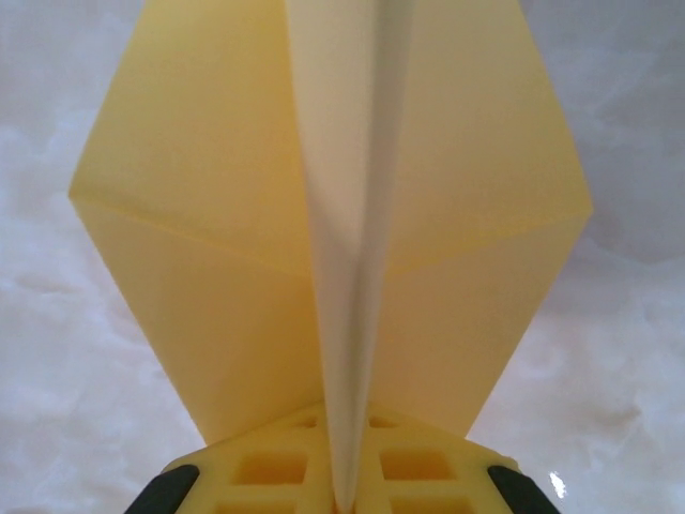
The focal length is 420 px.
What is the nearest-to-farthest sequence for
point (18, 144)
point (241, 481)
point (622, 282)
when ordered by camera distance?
point (241, 481) < point (622, 282) < point (18, 144)

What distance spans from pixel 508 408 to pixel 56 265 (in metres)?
0.154

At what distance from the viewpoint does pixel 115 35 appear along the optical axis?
126 mm

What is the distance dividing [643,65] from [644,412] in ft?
0.309

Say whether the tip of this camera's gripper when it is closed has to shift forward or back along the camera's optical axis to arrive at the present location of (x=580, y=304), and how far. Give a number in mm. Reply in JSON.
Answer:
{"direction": "forward", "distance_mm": 24}

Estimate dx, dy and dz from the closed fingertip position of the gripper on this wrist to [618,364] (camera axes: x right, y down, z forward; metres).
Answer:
(0.077, -0.006, 0.025)

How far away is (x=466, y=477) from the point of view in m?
0.061

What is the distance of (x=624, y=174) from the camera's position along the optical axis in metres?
0.110

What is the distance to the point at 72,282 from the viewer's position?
0.142 meters

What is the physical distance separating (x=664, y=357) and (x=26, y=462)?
0.219 metres

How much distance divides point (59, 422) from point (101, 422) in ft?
0.057

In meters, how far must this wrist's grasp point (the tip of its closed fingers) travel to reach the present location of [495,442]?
0.060

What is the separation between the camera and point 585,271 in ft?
0.379

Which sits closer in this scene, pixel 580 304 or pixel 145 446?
pixel 580 304

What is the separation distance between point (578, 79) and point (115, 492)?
7.93 inches

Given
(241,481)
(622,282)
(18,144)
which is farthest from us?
(18,144)

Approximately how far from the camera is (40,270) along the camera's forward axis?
0.470 feet

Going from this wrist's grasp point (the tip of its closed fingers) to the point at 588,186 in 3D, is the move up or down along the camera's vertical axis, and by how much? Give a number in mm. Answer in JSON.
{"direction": "up", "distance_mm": 55}

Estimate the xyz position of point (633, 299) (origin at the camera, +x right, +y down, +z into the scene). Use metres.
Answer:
(0.080, 0.010, 0.115)

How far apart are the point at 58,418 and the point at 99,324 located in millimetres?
42

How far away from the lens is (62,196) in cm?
13.7

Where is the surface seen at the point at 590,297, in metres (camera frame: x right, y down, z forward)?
(0.069, 0.010, 0.116)

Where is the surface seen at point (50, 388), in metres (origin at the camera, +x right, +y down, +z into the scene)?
(-0.106, 0.046, 0.151)

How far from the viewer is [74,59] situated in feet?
0.423

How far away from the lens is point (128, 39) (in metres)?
0.124

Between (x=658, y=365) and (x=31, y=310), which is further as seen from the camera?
(x=31, y=310)

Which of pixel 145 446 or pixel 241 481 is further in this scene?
pixel 145 446
